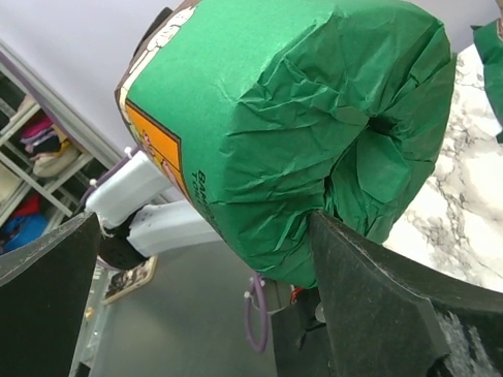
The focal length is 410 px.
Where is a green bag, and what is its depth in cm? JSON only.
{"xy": [285, 100], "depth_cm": 11.7}
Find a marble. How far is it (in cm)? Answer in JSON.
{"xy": [474, 224], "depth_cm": 41.8}
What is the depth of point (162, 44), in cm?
17.1
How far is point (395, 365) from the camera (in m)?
0.08
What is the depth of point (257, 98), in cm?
11.5
